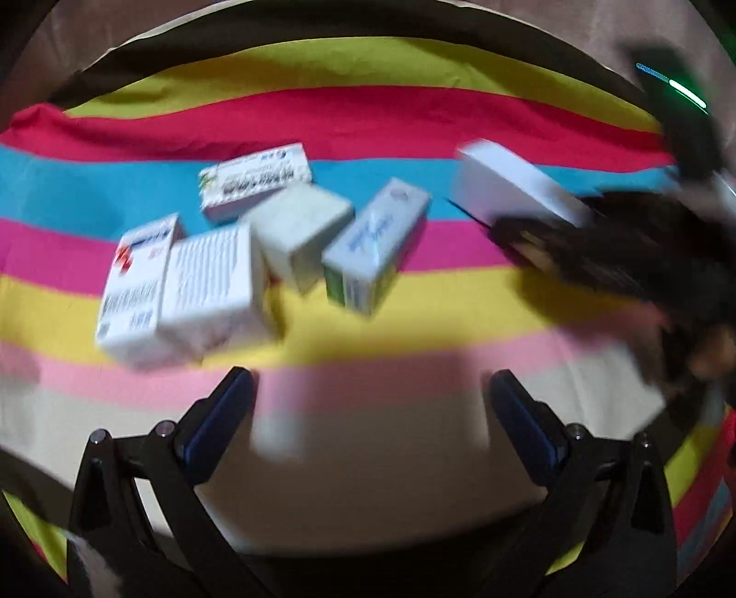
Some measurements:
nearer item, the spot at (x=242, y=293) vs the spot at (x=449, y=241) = spot at (x=242, y=293)
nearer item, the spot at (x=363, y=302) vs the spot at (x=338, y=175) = spot at (x=363, y=302)
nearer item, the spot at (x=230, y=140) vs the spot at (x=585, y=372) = spot at (x=585, y=372)
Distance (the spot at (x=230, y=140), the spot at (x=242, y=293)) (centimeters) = 13.0
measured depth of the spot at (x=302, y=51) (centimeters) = 13.2
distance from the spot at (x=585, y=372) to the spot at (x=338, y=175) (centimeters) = 19.3
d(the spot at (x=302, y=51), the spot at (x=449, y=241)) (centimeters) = 15.9
